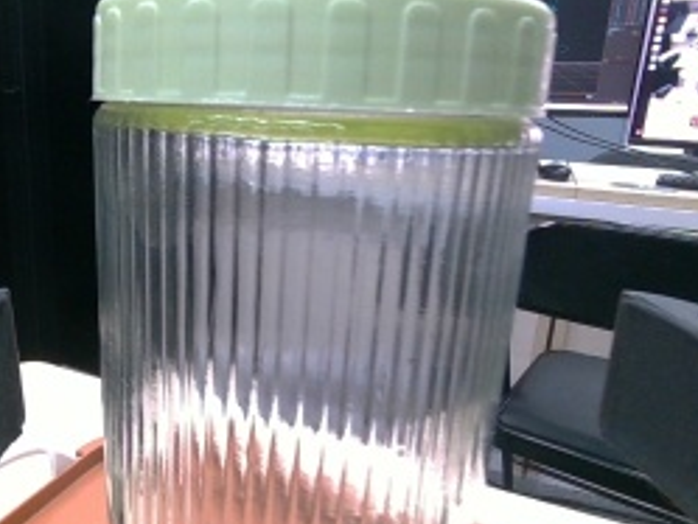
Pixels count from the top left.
Looking through the camera, point (567, 357) is about 126.1 centimetres away.
The photo places point (413, 233) at a depth of 8.3 centimetres.
The straight-line distance between point (489, 304) and point (682, 298) is 86.0 centimetres.
The camera's distance to point (57, 393) comes out to 54.1 centimetres.
Point (262, 264) has a depth from the camera of 8.1 centimetres.
